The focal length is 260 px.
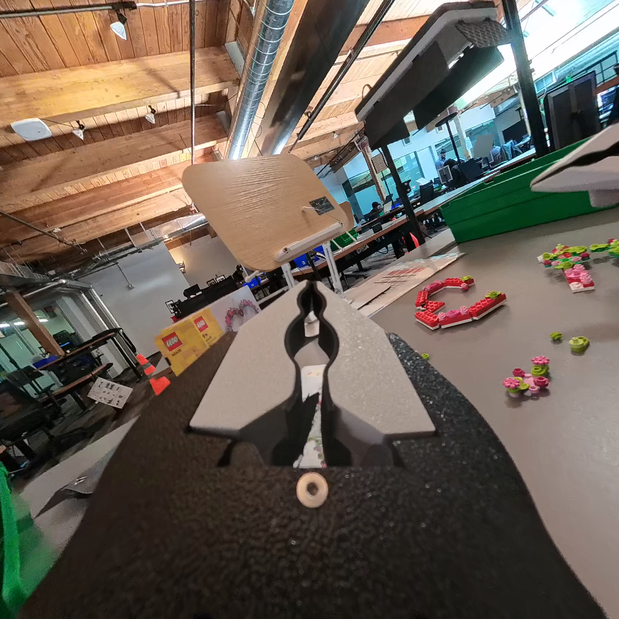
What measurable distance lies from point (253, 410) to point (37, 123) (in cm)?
387.1

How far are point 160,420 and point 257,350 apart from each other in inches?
1.29

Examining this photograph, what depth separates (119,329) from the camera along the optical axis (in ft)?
16.383

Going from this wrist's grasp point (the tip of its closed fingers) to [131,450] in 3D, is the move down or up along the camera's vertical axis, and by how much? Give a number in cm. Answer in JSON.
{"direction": "down", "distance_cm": 4.7}

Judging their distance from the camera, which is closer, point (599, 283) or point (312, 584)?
point (312, 584)

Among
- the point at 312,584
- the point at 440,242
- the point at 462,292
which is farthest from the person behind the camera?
the point at 440,242

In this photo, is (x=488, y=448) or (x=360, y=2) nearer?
(x=488, y=448)

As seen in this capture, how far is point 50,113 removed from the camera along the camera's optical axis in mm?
2478

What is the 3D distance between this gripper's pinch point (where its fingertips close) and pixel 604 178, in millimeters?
275

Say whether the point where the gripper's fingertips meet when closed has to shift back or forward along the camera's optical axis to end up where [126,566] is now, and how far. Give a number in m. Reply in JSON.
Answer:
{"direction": "back", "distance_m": 0.112}

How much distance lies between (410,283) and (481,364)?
31.4cm

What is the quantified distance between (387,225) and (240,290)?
6.783 ft

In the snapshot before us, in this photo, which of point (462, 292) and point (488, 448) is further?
point (462, 292)

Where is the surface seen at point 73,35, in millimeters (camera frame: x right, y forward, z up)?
(-2074, 2283, 2411)

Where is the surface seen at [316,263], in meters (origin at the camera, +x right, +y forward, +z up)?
(0.057, 2.030, 0.357)

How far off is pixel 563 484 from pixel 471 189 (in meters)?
0.750

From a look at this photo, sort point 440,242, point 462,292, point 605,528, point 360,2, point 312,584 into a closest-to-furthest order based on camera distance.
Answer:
1. point 312,584
2. point 605,528
3. point 462,292
4. point 440,242
5. point 360,2

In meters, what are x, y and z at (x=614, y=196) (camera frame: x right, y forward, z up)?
(0.282, 0.240, 0.105)

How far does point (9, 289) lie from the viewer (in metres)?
4.915

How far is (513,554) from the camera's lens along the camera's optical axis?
0.042 metres

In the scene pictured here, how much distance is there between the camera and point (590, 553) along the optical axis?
0.351 feet

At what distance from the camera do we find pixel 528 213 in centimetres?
50.3

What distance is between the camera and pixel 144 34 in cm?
255.8

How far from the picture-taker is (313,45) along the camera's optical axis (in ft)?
8.452

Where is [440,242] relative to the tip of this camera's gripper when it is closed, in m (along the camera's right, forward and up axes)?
(0.376, 0.591, 0.177)

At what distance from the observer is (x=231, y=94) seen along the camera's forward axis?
12.712 ft

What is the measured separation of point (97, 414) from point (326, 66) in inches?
224.74
